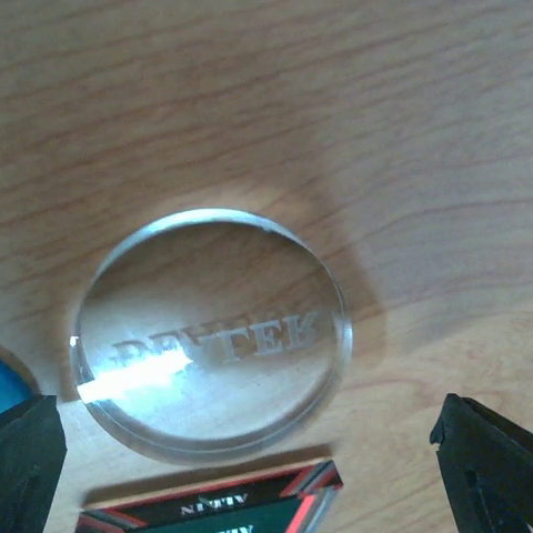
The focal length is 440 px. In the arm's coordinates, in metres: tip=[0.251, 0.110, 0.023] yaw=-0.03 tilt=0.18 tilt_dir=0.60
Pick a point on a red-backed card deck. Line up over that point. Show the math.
Red-backed card deck: at (284, 499)
Going straight down, the gripper lands at: (244, 385)
Gap right in the picture ≈ 0.010 m
Gap up in the picture ≈ -0.034 m
Picture right, in the arm's axes = (cos(yaw), sin(yaw)) = (cos(-0.03), sin(-0.03)) = (1.000, -0.030)
Picture up, in the arm's axes = (-sin(yaw), cos(yaw)) = (0.030, 1.000)
Move = gap right · picture right + gap up · picture up = 0.010 · (1.000, -0.030) + (-0.034) · (0.030, 1.000) = (0.009, -0.034) m
New position = tip + move = (0.251, 0.110) + (0.009, -0.034) = (0.260, 0.076) m
Distance to move = √(0.009² + (-0.034)²) = 0.035 m
Lined up before moving (within 0.02 m)? 0.035 ≥ 0.02, so no
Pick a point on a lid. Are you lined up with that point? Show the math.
Lid: at (213, 338)
Going straight down, the gripper lands at: (244, 385)
Gap right in the picture ≈ -0.007 m
Gap up in the picture ≈ 0.013 m
Picture right, in the arm's axes = (cos(yaw), sin(yaw)) = (cos(-0.03), sin(-0.03)) = (1.000, -0.030)
Picture up, in the arm's axes = (-sin(yaw), cos(yaw)) = (0.030, 1.000)
Move = gap right · picture right + gap up · picture up = -0.007 · (1.000, -0.030) + 0.013 · (0.030, 1.000) = (-0.007, 0.013) m
New position = tip + move = (0.251, 0.110) + (-0.007, 0.013) = (0.244, 0.123) m
Distance to move = √((-0.007)² + 0.013²) = 0.015 m
Lined up (within 0.02 m)? 0.015 < 0.02, so yes
